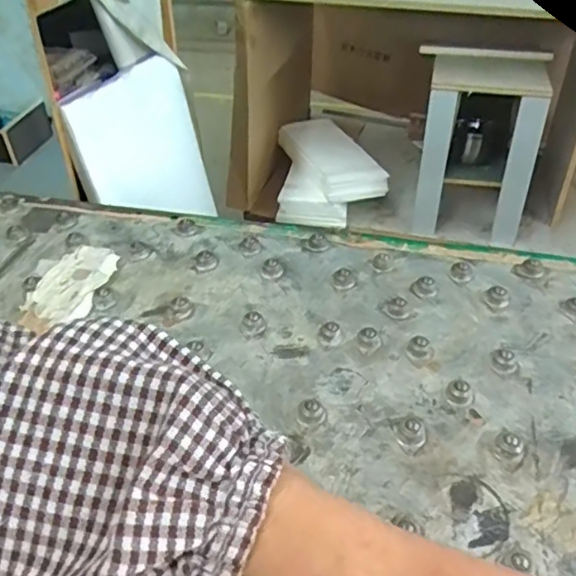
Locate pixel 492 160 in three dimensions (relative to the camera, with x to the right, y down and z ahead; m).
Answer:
(0.610, -0.378, 1.796)

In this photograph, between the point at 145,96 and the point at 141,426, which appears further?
the point at 145,96

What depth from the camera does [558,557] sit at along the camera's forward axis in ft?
1.700

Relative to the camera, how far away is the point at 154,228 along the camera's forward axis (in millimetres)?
906

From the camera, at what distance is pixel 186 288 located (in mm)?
811

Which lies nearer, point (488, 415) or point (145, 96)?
point (488, 415)

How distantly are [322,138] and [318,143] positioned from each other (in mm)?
24

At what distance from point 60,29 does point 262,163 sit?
41.20 inches

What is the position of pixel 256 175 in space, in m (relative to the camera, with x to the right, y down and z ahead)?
(-0.105, -0.379, 2.039)

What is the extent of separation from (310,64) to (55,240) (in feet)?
5.765

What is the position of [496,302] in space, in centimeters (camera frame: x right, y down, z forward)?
(26.6, 1.8, 76.9)

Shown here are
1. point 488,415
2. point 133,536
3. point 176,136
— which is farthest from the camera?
point 176,136

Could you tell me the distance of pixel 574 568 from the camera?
0.511 meters

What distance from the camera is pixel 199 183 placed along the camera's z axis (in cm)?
154.7

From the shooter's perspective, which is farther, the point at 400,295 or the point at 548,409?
the point at 400,295

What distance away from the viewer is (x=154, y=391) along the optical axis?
0.168m

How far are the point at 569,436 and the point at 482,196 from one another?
1400 millimetres

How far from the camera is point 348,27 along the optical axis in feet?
7.102

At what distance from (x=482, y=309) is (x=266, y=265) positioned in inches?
11.39

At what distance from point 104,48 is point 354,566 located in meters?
1.265

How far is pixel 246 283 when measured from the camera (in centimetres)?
82.2

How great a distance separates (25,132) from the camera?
1096 millimetres

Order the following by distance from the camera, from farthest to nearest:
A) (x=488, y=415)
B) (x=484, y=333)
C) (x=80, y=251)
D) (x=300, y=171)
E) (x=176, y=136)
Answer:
(x=300, y=171)
(x=176, y=136)
(x=80, y=251)
(x=484, y=333)
(x=488, y=415)
